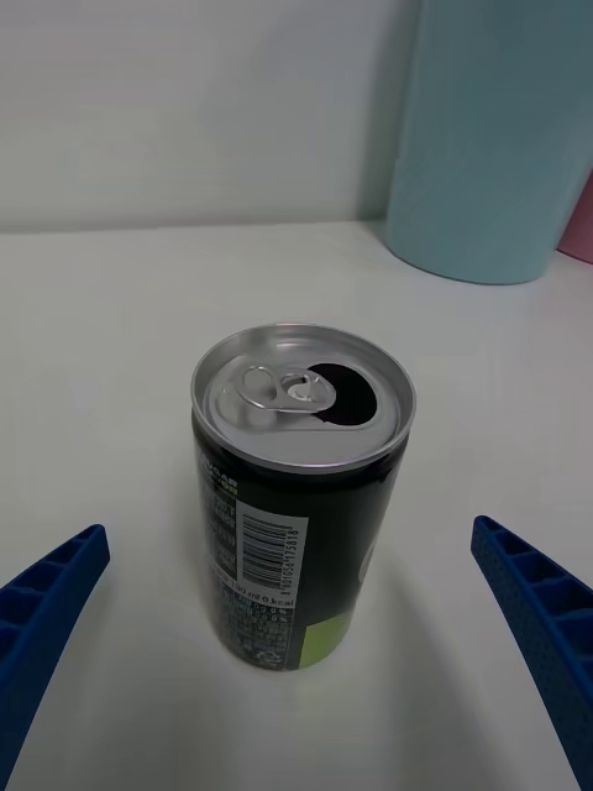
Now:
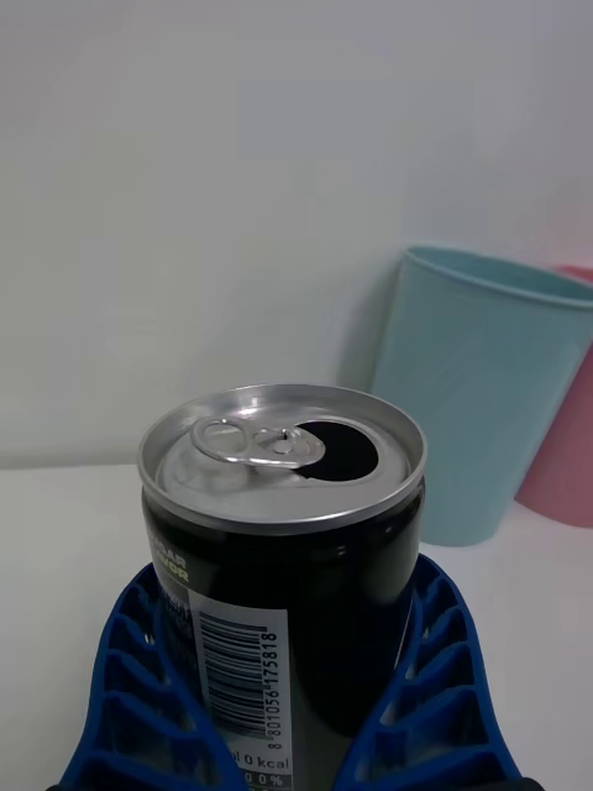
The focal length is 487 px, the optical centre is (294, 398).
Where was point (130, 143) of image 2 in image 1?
out of view
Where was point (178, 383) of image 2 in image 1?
[197, 127]
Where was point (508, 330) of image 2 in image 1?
out of view
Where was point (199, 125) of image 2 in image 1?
out of view
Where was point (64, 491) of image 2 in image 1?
[97, 244]
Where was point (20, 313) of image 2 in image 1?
[18, 36]
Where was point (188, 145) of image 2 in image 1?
out of view
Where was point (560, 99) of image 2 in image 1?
out of view
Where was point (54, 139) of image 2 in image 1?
out of view
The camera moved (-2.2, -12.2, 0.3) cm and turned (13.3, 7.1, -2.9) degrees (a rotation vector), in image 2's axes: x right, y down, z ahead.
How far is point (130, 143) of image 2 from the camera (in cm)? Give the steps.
Same point in image 1: out of view, so can't triangulate
Depth ≈ 33.8 cm
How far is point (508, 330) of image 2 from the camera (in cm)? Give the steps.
Same point in image 1: out of view, so can't triangulate
Depth ≈ 32.4 cm
